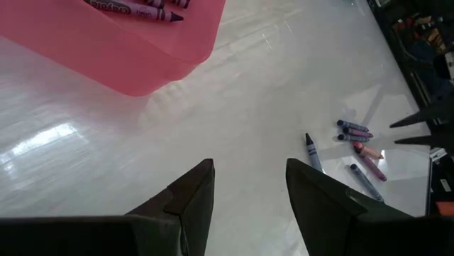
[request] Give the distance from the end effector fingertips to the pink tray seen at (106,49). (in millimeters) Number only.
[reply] 92
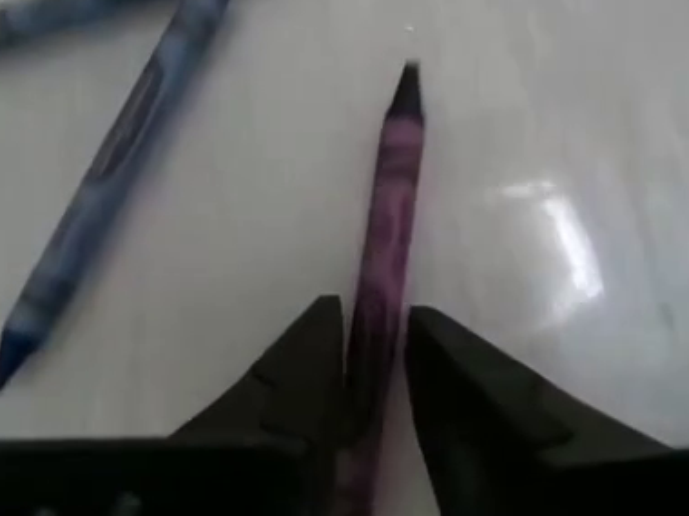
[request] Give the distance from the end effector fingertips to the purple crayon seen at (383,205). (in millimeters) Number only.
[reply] 28
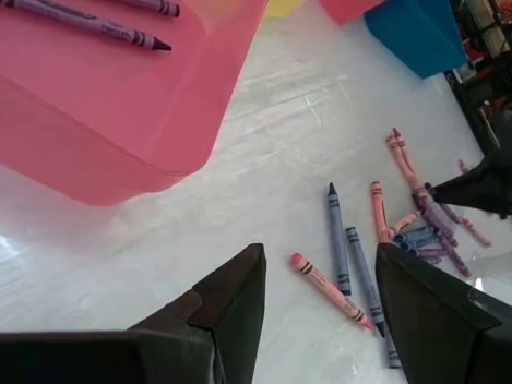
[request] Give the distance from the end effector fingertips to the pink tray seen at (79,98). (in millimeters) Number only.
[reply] 149
